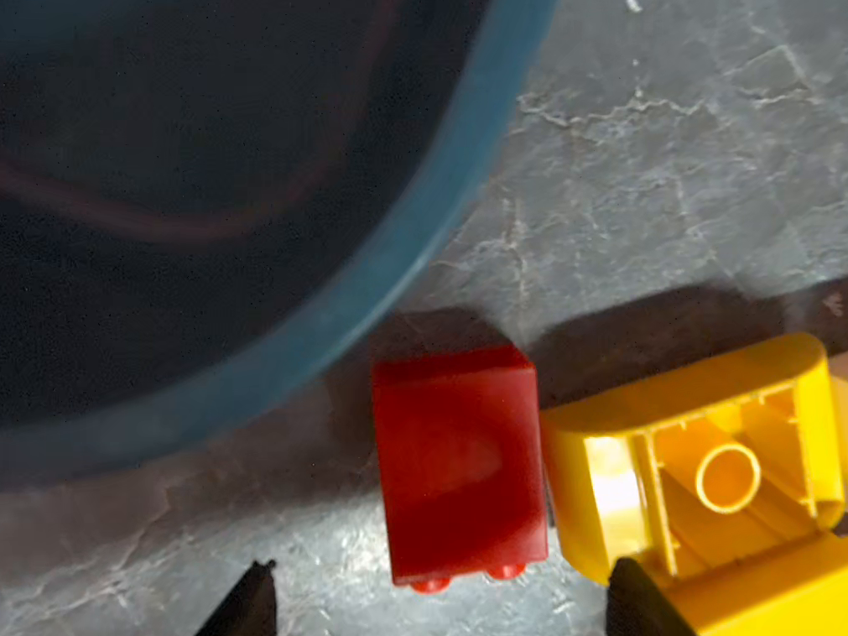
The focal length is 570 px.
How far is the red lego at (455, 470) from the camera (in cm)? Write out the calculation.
Real size ≈ 3.2 cm
Edges: (380, 480), (541, 460)
Size in the image = √((541 − 380)² + (480 − 460)²) = 162 px
Depth = focal length × real size ÷ size in the image = 570 × 3.2 ÷ 162 = 11.3 cm
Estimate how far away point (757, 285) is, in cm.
13.0
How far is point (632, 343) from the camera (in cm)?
12.7
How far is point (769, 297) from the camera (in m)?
0.130
